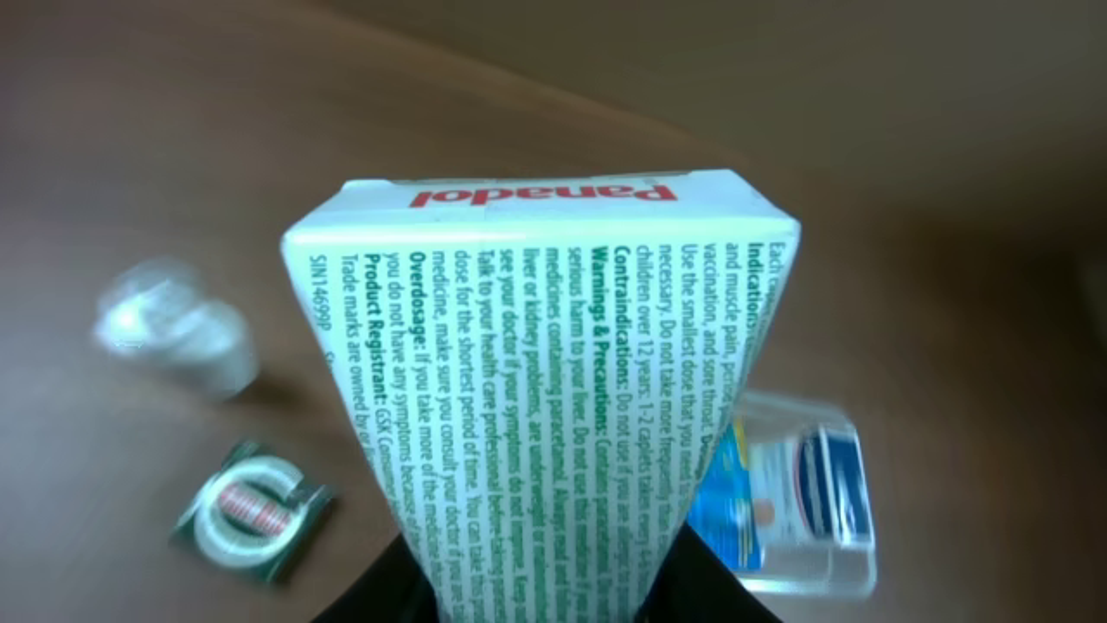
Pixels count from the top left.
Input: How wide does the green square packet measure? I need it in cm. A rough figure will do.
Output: 7cm.
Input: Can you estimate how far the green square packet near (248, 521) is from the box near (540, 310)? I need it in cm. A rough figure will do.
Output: 35cm.
